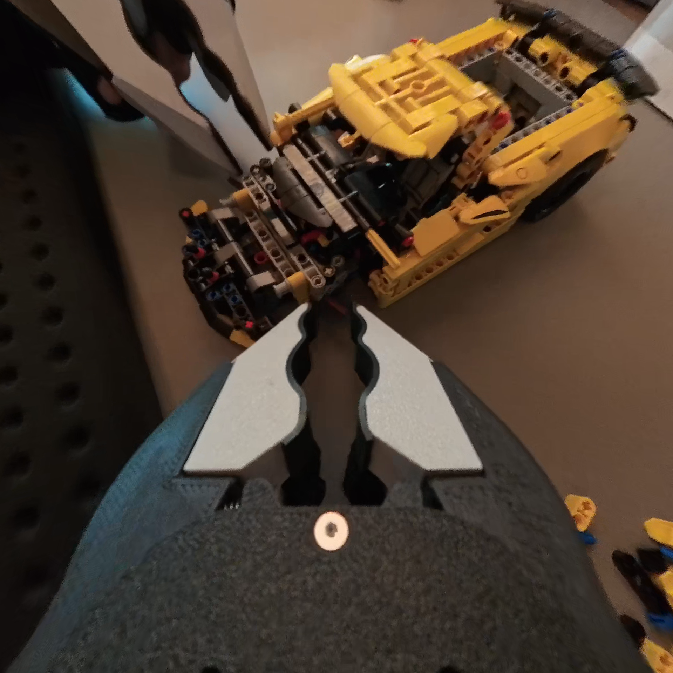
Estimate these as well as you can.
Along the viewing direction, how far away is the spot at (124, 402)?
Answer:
133 mm
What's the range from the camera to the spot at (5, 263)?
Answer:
151 mm
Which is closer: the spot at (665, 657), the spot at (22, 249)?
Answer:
the spot at (665, 657)
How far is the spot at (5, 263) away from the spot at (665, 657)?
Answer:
352 mm
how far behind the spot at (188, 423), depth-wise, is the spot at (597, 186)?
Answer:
128 mm
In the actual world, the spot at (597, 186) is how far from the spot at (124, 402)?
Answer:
326 mm
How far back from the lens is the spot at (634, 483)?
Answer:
139 mm
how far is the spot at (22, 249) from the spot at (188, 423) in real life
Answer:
170 mm
